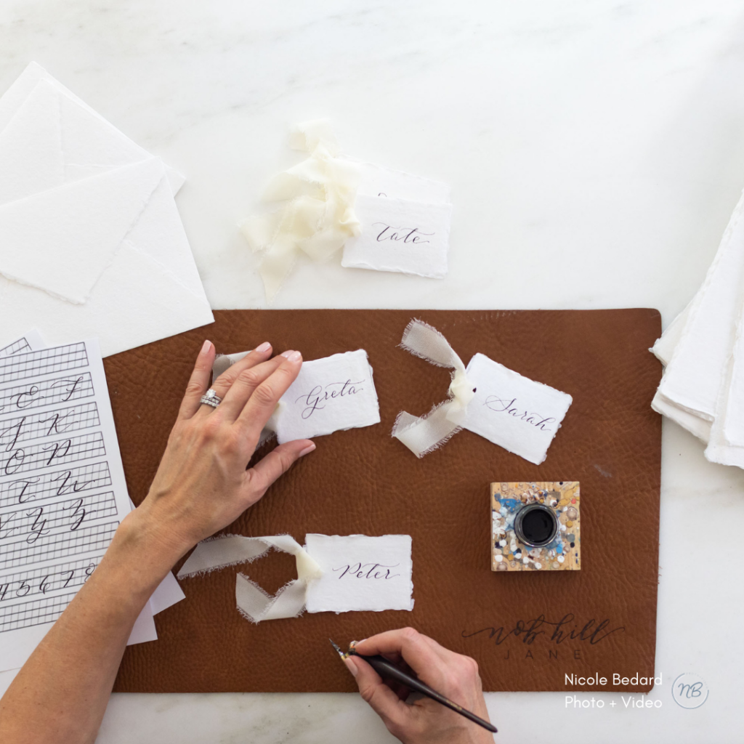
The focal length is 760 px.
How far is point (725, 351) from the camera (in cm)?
62.5
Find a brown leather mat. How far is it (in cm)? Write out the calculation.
Position in the image: (425, 506)
Endpoints: (134, 502), (659, 484)
Apparent size = sqrt((659 - 134)^2 + (502 - 484)^2) = 525 px
Actual size ≈ 44.2 cm
Distance from the camera = focal length * actual size / apparent size = 760 * 44.2 / 525 = 64.0 cm
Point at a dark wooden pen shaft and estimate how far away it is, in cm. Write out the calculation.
Position in the image: (419, 686)
Endpoints: (352, 649), (495, 730)
Apparent size = sqrt((495 - 352)^2 + (730 - 649)^2) = 164 px
Actual size ≈ 12.4 cm
Distance from the camera = focal length * actual size / apparent size = 760 * 12.4 / 164 = 57.5 cm
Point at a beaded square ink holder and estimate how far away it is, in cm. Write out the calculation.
Position in the image: (535, 526)
Endpoints: (491, 550), (580, 501)
Apparent size = sqrt((580 - 491)^2 + (550 - 501)^2) = 102 px
Actual size ≈ 8.1 cm
Distance from the camera = focal length * actual size / apparent size = 760 * 8.1 / 102 = 60.4 cm
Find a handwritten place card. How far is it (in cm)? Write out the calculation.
Position in the image: (360, 572)
Endpoints: (310, 583), (411, 572)
Apparent size = sqrt((411 - 310)^2 + (583 - 572)^2) = 102 px
Actual size ≈ 8.6 cm
Distance from the camera = focal length * actual size / apparent size = 760 * 8.6 / 102 = 64.1 cm
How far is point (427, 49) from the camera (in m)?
0.654
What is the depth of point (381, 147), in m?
0.655
